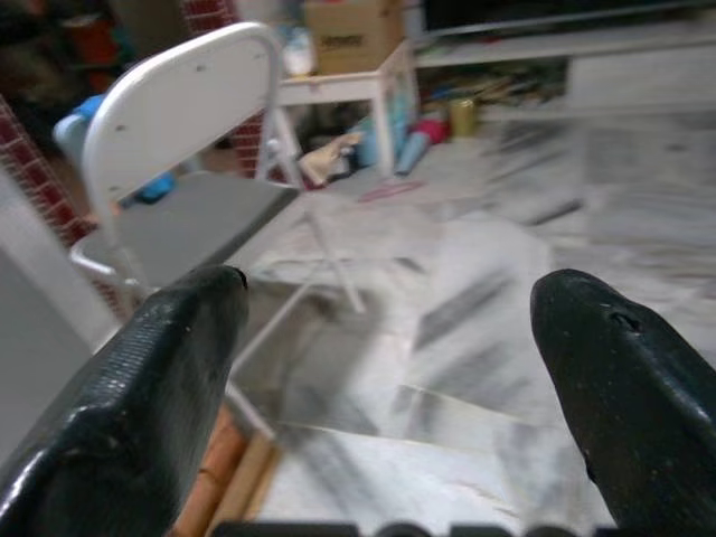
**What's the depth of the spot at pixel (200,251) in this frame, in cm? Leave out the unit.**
82.9

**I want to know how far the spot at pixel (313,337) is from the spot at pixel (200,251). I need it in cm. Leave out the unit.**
43.3

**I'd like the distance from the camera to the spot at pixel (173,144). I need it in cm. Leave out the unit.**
67.9

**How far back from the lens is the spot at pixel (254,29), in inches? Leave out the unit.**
27.8

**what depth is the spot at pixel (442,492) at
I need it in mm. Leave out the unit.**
816

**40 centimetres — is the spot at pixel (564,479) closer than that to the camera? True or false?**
false

